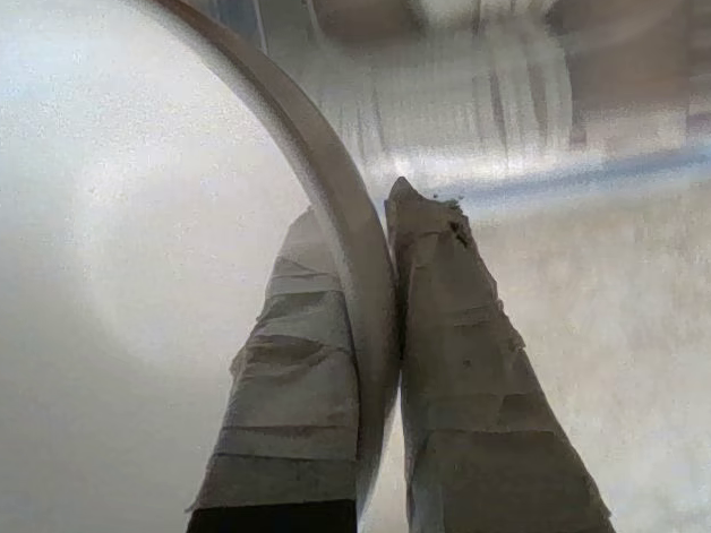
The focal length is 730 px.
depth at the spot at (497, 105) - 35.8 cm
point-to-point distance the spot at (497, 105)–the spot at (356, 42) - 7.8 cm
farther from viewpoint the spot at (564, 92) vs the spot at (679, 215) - the spot at (679, 215)
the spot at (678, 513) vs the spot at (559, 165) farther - the spot at (678, 513)
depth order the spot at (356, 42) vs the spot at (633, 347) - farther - the spot at (633, 347)
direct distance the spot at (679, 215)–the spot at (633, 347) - 11.7 cm
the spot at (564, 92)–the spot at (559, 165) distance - 3.7 cm
